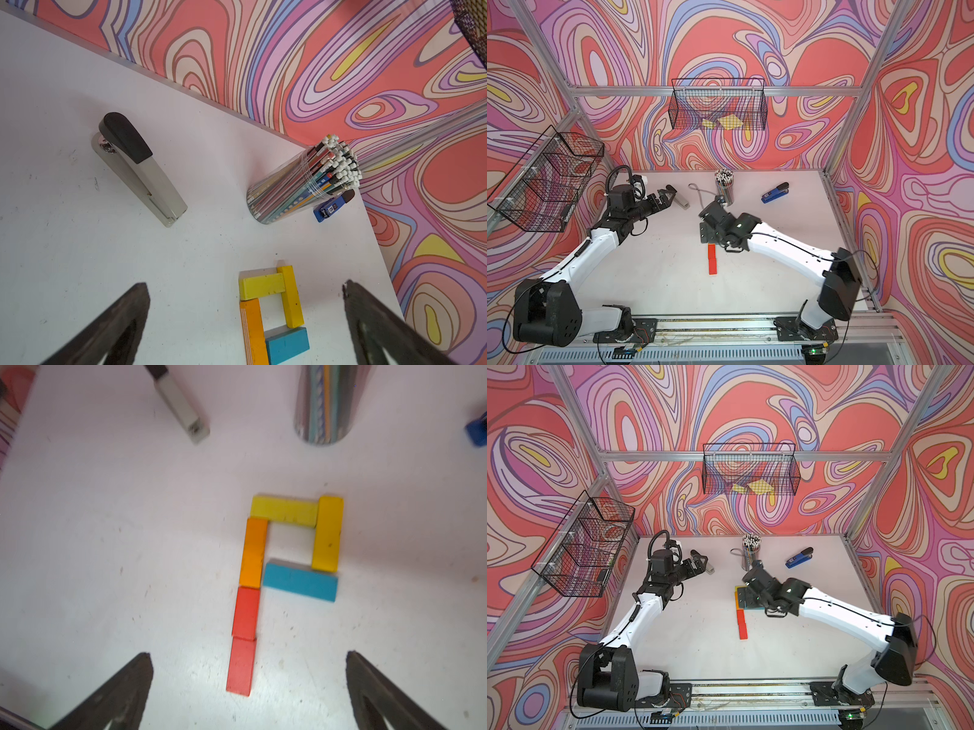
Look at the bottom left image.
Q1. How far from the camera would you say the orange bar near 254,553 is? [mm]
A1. 277 mm

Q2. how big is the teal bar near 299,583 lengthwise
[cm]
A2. 9.1 cm

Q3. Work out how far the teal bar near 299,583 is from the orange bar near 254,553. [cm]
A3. 7.0 cm

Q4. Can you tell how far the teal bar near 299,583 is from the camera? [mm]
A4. 261 mm

